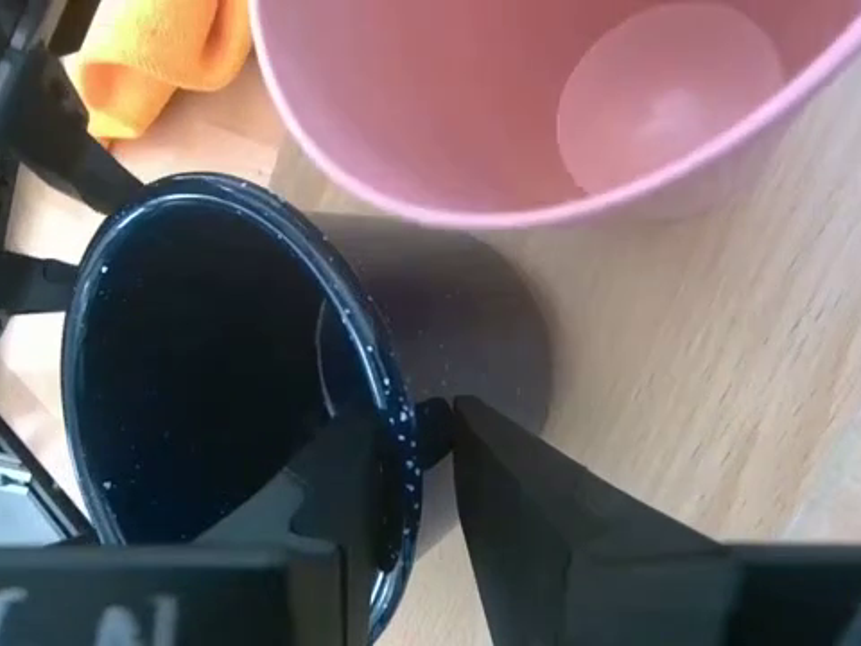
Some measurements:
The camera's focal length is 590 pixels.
* **sideways and up-down end effector shift to the pink cup:** 0.066 m right and 0.064 m up
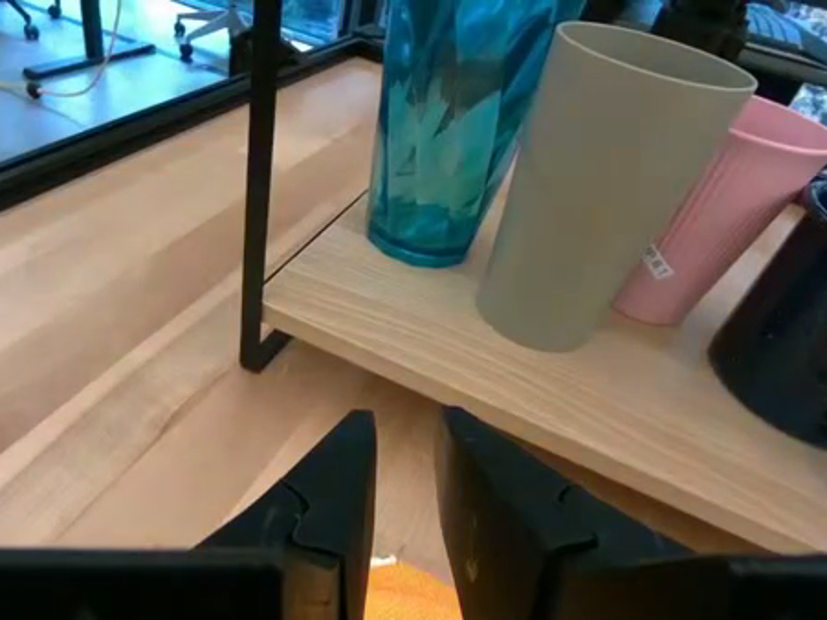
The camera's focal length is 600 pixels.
* **sideways and up-down end effector shift to the pink cup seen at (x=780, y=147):** 0.163 m right and 0.046 m up
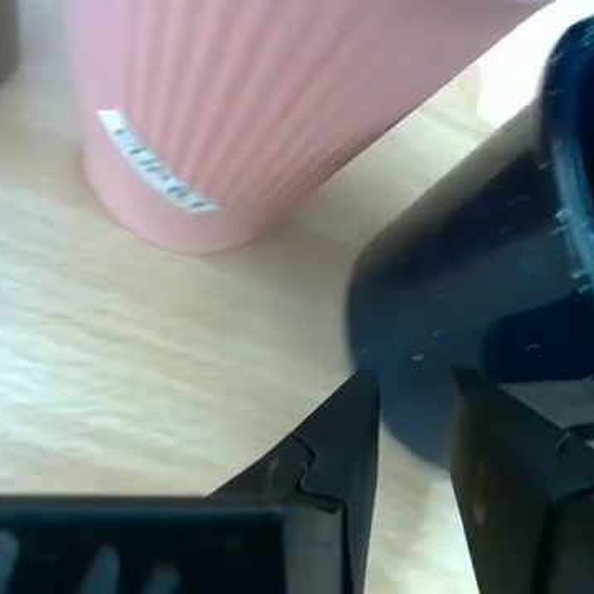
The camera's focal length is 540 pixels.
* **sideways and up-down end effector shift to the pink cup:** 0.028 m left and 0.058 m up
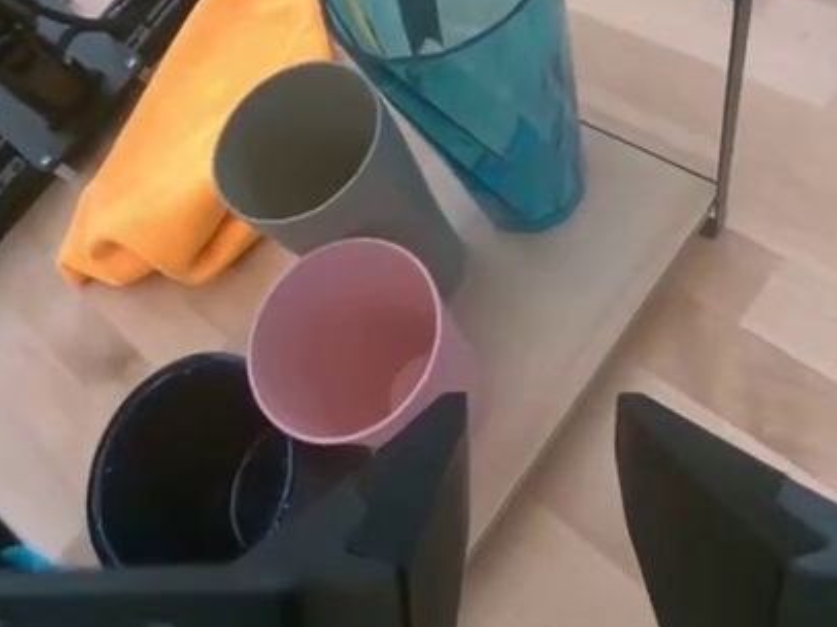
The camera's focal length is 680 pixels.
* **sideways and up-down end effector shift to the teal tumbler:** 0.028 m left and 0.073 m up
